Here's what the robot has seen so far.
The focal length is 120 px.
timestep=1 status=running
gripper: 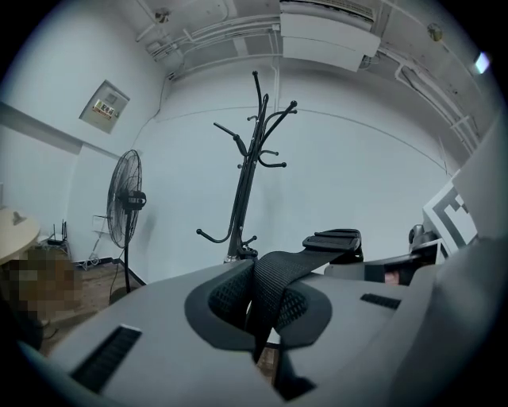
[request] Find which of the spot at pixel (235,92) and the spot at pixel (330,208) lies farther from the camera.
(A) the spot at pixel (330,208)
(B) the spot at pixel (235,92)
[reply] (B) the spot at pixel (235,92)
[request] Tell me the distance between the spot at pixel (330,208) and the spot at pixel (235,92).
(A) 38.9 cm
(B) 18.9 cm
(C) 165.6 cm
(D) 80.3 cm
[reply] (C) 165.6 cm
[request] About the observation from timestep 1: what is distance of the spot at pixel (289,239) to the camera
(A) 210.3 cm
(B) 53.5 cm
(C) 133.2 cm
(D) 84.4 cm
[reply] (D) 84.4 cm
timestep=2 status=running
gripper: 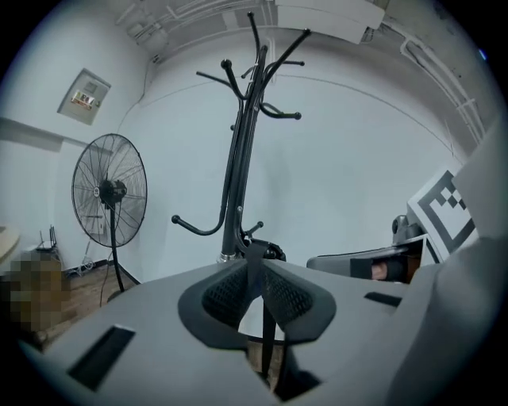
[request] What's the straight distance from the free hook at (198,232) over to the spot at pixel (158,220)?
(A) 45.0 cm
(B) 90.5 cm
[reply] (B) 90.5 cm
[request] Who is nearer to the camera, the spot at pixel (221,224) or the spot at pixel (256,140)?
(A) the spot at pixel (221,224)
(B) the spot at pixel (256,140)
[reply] (A) the spot at pixel (221,224)
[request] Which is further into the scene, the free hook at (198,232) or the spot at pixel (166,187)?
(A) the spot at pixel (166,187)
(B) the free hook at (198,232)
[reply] (A) the spot at pixel (166,187)
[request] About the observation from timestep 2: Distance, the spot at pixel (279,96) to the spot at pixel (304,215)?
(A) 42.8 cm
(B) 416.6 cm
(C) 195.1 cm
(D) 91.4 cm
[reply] (D) 91.4 cm
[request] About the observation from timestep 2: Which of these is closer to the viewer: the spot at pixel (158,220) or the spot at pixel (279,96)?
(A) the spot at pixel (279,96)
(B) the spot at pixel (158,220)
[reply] (A) the spot at pixel (279,96)
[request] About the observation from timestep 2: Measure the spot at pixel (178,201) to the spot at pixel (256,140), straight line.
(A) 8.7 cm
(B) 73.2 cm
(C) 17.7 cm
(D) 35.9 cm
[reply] (B) 73.2 cm
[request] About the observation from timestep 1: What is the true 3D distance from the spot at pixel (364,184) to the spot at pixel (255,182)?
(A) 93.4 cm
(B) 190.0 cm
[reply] (A) 93.4 cm
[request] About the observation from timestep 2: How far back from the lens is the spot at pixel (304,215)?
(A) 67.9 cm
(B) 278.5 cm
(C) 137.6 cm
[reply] (A) 67.9 cm
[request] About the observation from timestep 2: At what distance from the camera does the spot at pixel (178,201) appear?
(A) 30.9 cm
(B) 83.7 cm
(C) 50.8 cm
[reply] (B) 83.7 cm
